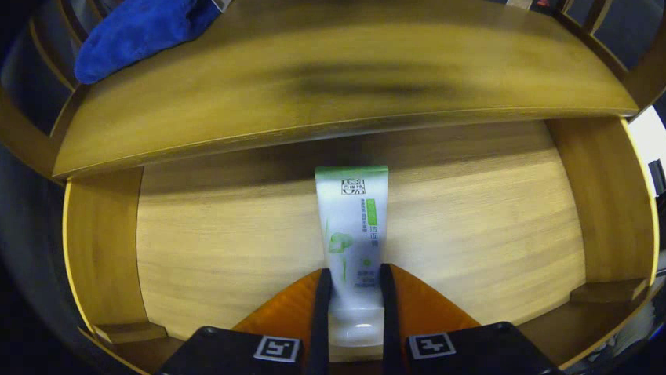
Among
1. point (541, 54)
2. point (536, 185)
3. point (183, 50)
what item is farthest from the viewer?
point (536, 185)

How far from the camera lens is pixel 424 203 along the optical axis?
0.221 metres

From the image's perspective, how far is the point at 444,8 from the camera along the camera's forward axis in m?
0.145

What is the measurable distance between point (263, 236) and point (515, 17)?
33.9 cm

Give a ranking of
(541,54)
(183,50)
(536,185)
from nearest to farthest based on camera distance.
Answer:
(541,54), (183,50), (536,185)

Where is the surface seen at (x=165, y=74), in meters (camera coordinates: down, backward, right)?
(-0.095, -0.146, -0.132)

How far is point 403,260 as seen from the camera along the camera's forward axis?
8.12 inches

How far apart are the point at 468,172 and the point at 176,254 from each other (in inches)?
12.37

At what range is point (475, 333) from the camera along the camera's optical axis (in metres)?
0.062

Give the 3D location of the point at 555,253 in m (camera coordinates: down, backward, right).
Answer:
(0.086, -0.182, 0.227)

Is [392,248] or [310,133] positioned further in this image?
[392,248]

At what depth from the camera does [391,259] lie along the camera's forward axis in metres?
0.207

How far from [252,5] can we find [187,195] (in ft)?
0.760

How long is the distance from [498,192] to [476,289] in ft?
0.361

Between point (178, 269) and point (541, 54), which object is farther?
point (178, 269)

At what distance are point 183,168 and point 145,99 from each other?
0.135m

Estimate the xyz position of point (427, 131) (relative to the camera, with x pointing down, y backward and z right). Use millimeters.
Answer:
(-65, -245, 96)

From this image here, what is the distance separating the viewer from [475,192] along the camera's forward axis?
218 mm

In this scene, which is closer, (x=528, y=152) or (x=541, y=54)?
(x=541, y=54)

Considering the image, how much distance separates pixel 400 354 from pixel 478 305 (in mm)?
173

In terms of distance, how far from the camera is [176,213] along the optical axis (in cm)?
24.3

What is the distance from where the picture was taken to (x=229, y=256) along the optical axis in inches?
8.80

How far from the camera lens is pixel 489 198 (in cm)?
21.4
